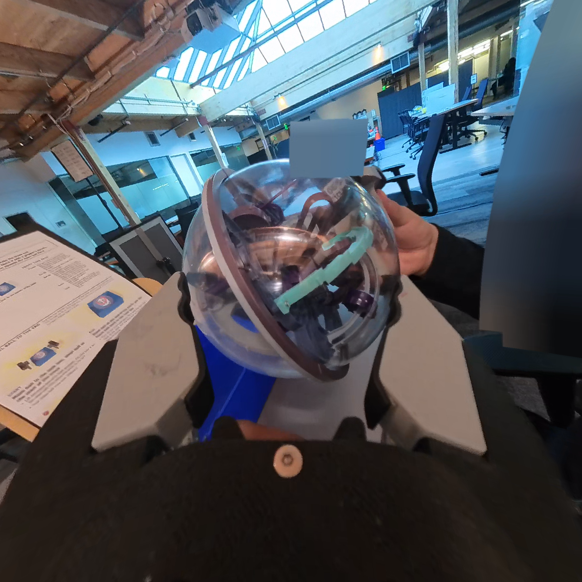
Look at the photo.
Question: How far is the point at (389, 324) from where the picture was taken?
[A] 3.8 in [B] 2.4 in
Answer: A

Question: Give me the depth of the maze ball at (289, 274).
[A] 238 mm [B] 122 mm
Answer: B

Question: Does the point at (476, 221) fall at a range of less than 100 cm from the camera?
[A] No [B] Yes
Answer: A

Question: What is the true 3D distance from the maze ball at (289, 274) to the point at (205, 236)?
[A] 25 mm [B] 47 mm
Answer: B

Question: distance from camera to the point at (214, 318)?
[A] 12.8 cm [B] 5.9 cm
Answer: A

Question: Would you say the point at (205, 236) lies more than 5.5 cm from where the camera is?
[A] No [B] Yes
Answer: B

